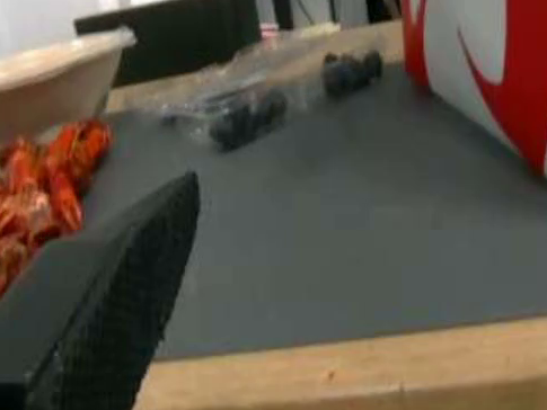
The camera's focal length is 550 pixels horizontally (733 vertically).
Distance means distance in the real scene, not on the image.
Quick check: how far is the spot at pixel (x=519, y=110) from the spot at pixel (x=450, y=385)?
14.7 centimetres
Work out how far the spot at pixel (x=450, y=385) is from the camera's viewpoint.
18.6 centimetres
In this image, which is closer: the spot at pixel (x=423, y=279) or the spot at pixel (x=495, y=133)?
the spot at pixel (x=423, y=279)
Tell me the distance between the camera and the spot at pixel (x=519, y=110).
28.1 centimetres
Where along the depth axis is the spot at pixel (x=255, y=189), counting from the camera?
37.0 centimetres
